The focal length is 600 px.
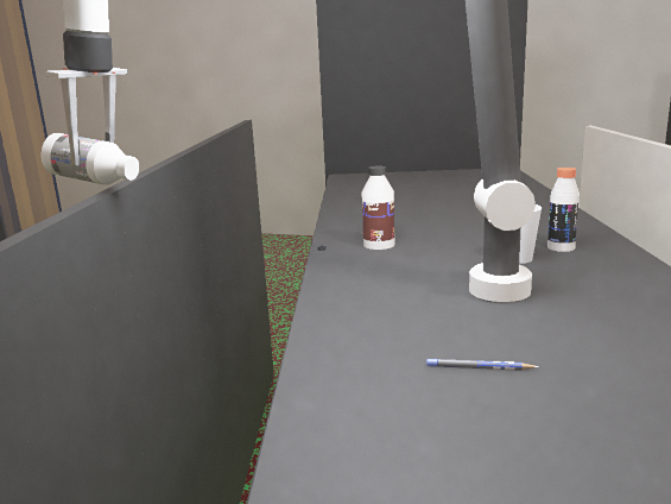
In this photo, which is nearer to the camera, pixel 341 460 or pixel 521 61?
pixel 341 460

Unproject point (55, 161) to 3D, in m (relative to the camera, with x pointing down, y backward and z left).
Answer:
(-0.118, -0.792, 0.363)

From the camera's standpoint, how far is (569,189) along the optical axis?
3.301ft

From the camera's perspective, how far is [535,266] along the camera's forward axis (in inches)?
38.00

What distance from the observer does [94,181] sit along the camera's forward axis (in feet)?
2.603

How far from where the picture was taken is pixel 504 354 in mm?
682

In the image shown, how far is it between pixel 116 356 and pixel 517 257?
55.3cm

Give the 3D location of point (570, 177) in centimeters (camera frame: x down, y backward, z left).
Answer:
(-12.4, -100.4, -39.6)

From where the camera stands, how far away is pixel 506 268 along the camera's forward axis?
826mm

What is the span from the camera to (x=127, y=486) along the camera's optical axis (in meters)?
0.809

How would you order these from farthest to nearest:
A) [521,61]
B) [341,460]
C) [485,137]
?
[521,61], [485,137], [341,460]

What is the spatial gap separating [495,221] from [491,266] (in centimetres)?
7.2

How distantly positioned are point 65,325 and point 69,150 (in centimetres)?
24.8

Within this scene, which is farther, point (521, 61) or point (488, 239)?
point (521, 61)

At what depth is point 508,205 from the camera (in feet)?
2.588

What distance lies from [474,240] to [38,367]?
77.2cm

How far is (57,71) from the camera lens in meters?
0.717

